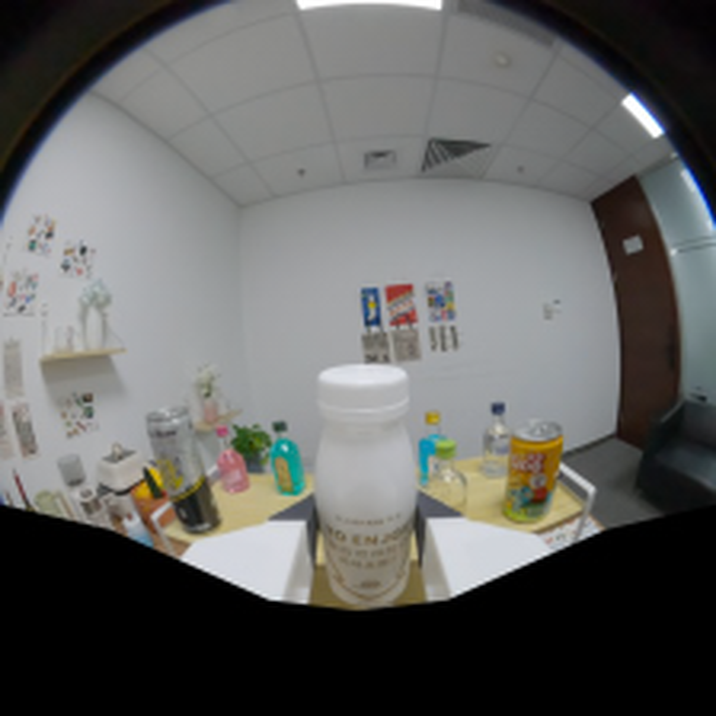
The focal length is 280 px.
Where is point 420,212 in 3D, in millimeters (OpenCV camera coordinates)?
(487, -1158, 1939)

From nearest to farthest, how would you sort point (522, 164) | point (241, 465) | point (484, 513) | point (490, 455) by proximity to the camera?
point (484, 513) < point (490, 455) < point (241, 465) < point (522, 164)

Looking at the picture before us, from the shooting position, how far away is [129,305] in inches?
35.48

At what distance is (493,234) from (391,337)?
1.207 meters

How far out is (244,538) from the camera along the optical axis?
73 mm

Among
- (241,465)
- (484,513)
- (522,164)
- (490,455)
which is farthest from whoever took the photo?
(522,164)

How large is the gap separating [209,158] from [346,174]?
1.056m

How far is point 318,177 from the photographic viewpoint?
1.811 metres

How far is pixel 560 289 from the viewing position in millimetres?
1883

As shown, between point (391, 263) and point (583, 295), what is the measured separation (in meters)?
1.816

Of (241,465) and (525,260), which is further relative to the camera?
(525,260)

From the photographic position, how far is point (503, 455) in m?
0.299

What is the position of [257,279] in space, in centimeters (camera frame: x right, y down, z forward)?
(-80.6, -64.2, 207.0)

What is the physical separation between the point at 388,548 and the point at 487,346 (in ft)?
6.968

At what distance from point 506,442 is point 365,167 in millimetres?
2124

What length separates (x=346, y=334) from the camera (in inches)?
80.61

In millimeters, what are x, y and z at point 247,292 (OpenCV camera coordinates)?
(-888, -543, 2082)

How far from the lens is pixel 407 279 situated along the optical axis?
1985 mm

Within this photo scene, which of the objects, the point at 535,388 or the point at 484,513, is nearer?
the point at 484,513

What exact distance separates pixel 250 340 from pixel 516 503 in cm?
216.5

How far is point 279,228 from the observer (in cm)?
203.1

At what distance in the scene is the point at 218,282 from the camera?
173.7 centimetres

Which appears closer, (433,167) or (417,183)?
(433,167)
